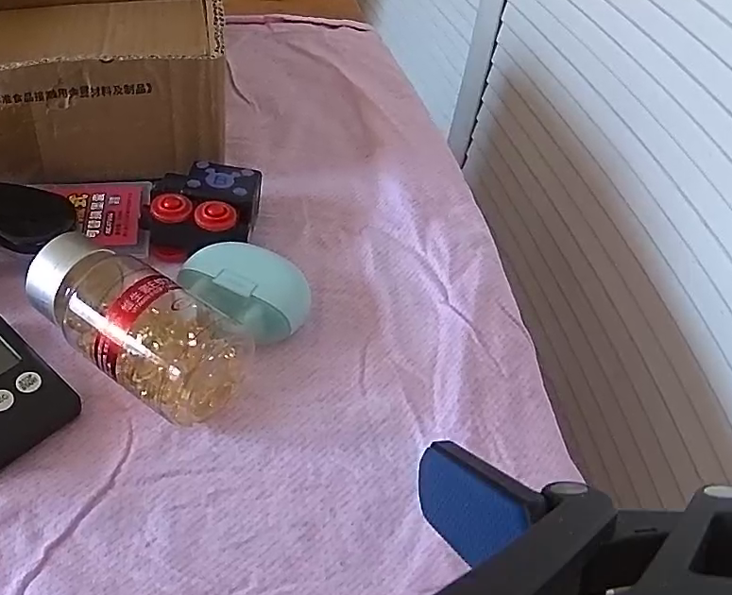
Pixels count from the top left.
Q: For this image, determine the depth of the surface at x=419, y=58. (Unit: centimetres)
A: about 105.0 centimetres
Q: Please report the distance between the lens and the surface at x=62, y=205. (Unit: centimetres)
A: about 31.6 centimetres
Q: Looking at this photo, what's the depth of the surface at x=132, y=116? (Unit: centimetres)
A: about 33.1 centimetres
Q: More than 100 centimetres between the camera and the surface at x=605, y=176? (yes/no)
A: no
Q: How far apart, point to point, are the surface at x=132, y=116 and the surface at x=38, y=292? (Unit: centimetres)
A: about 11.2 centimetres
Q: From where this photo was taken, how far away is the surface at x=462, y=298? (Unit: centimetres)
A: about 33.6 centimetres
